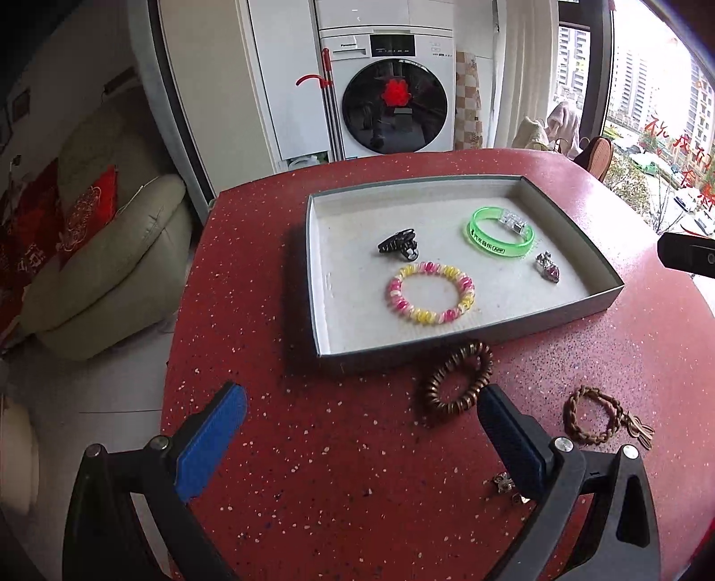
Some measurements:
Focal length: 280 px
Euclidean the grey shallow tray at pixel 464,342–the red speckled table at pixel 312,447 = 0.126 m.
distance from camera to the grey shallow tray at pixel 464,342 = 0.178 m.
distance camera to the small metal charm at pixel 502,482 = 0.131 m.
